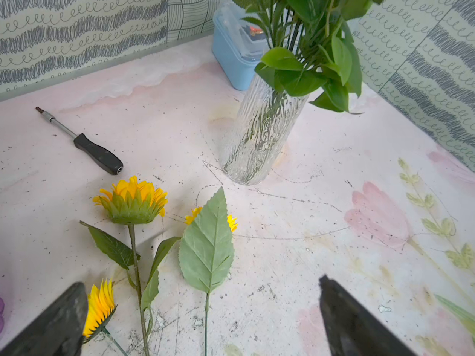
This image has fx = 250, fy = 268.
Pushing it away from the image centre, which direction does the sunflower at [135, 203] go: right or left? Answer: Left
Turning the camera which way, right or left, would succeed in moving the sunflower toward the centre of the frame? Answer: Left
